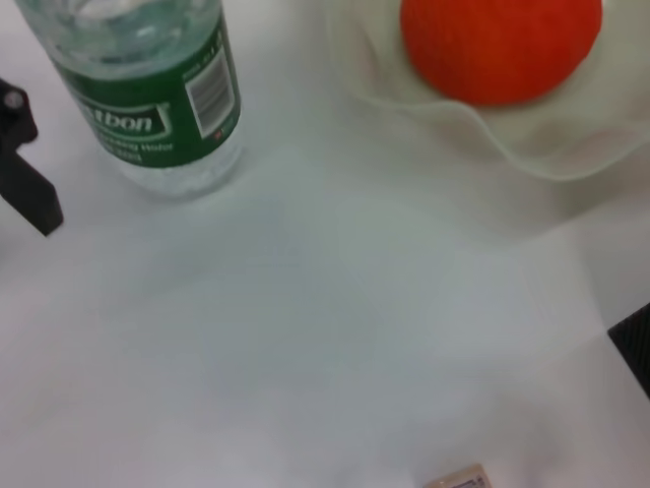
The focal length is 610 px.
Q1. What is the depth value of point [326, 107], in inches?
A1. 11.1 in

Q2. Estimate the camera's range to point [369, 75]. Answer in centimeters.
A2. 28.9 cm

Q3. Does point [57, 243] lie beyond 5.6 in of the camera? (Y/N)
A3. Y

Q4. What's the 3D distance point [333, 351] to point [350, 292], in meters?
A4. 0.025 m

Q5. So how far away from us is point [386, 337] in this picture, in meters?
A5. 0.238 m

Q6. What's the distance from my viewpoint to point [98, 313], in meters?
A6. 0.240 m

